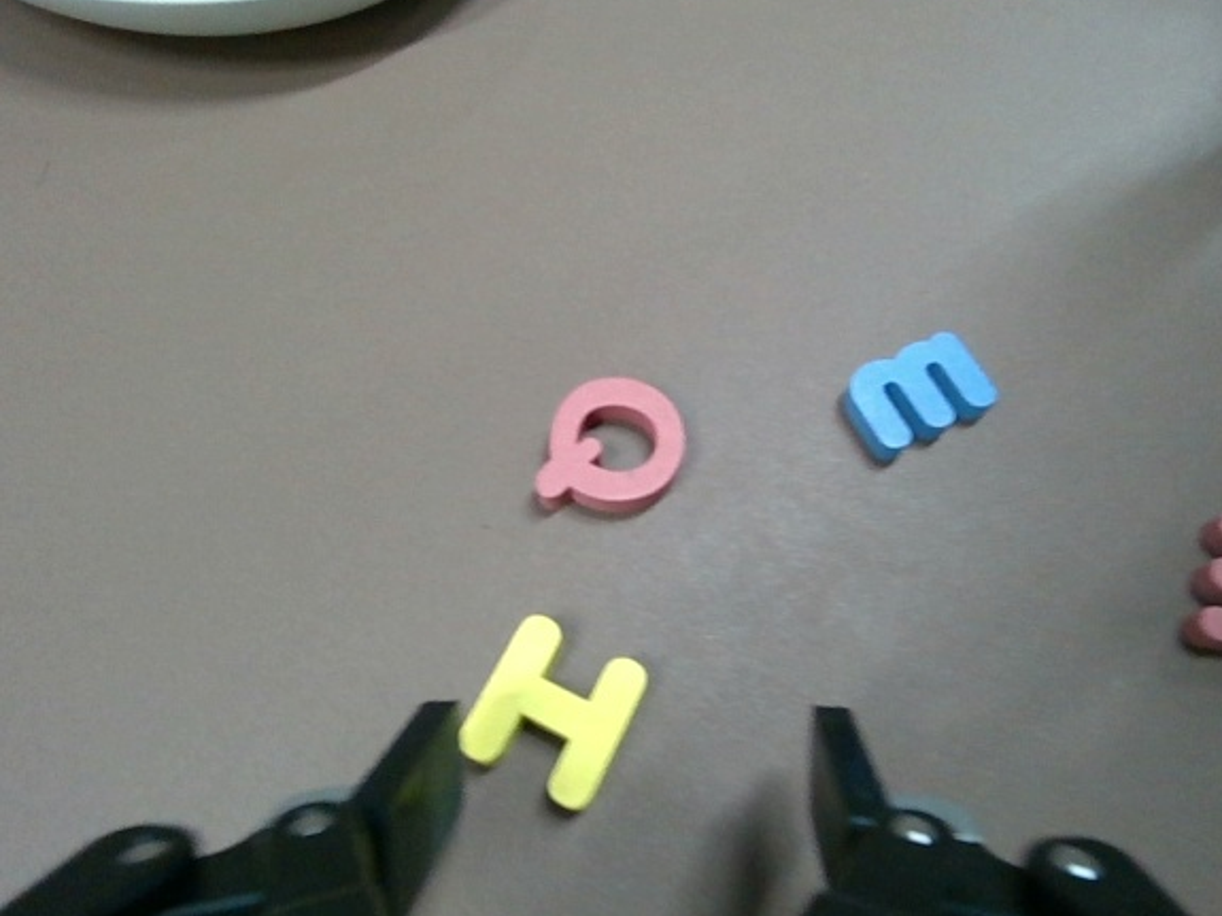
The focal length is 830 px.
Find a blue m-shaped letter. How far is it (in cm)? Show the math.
Position in the image: (904, 400)
Endpoints: (898, 355), (936, 433)
Span in pixels = sqrt((936 - 898)**2 + (433 - 355)**2) = 87 px
True span ~ 2.3 cm
Depth = focal length * true span / span in pixels = 830 * 2.3 / 87 = 21.9 cm
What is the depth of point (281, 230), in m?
0.219
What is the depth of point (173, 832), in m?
0.108
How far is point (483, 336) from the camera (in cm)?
21.2
